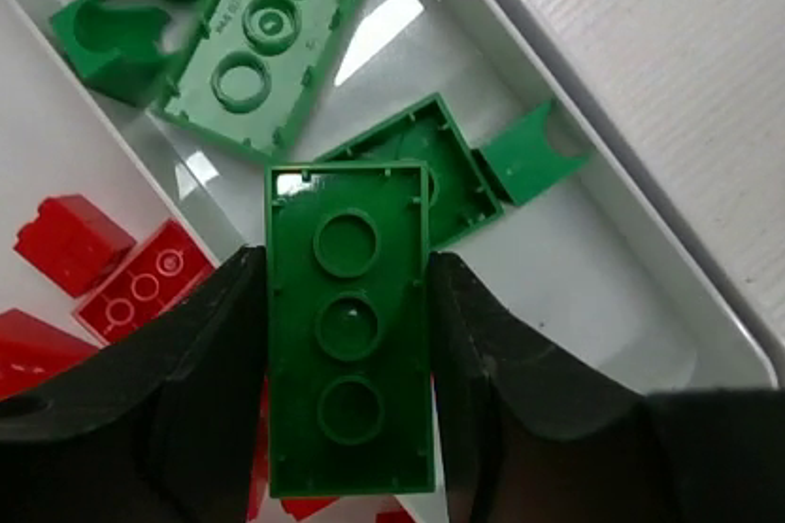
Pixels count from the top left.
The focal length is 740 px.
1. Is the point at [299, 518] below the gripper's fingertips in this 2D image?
yes
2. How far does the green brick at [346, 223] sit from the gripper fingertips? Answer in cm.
1.2 cm
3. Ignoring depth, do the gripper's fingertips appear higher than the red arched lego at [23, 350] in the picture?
yes
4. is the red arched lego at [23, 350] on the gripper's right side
no
